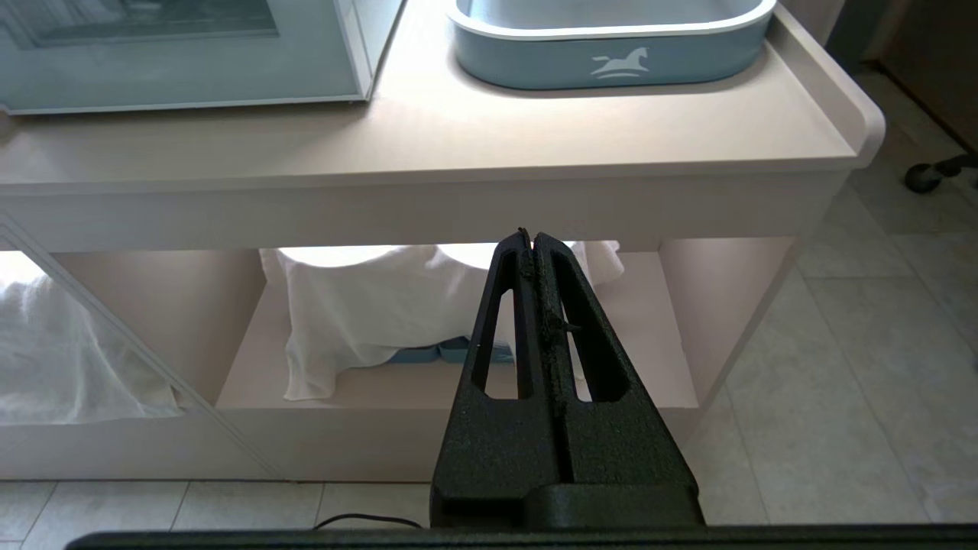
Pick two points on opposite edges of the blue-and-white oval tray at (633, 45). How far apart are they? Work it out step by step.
Actual span ≈ 31.8 cm
Edges: (451, 45), (762, 45)
Span in the image = 762 - 451 = 311 px
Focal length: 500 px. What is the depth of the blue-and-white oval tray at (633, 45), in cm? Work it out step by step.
Distance = focal length × actual span / span in the image = 500 × 31.8 / 311 = 51.1 cm
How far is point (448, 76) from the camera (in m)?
0.54
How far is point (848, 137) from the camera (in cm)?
42.9
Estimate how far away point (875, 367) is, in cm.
125.2
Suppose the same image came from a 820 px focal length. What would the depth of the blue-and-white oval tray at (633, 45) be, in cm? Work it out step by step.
Distance = focal length × actual span / span in the image = 820 × 31.8 / 311 = 83.8 cm
